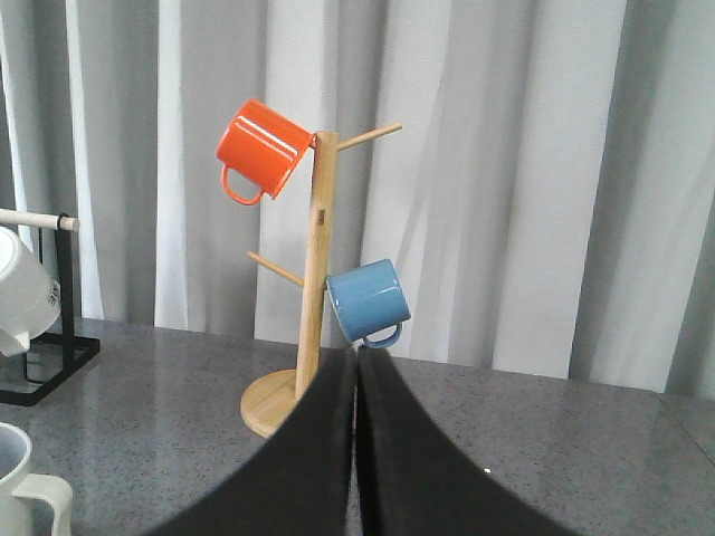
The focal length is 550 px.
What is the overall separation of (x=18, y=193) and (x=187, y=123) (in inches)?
9.64

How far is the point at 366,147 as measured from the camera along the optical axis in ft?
2.222

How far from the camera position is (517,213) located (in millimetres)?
652

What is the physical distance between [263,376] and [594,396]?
1.296 feet

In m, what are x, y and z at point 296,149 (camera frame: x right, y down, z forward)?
(-0.051, -0.095, 0.493)

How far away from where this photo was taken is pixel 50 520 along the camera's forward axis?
16.05 inches

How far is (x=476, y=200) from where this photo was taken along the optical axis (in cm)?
66.4

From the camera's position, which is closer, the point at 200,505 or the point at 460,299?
the point at 200,505

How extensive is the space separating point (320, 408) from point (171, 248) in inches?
25.97

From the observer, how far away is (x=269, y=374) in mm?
620

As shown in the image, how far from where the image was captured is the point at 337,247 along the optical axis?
709 mm

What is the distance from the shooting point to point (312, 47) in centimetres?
62.5

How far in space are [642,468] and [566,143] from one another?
0.344m

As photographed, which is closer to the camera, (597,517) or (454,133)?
(597,517)

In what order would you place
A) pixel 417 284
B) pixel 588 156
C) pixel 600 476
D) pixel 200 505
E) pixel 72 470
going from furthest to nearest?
pixel 417 284 > pixel 588 156 > pixel 600 476 > pixel 72 470 > pixel 200 505

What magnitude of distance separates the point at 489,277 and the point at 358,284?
0.774ft

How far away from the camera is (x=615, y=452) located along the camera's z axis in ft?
1.835

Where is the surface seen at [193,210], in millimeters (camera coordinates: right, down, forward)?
(-201, -56, 693)

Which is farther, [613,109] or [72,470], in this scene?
[613,109]

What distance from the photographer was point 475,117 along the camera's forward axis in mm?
630

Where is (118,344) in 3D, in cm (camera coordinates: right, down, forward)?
(-28.9, 11.0, 68.2)

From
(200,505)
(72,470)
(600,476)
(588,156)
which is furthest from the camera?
(588,156)

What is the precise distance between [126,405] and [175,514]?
0.167m
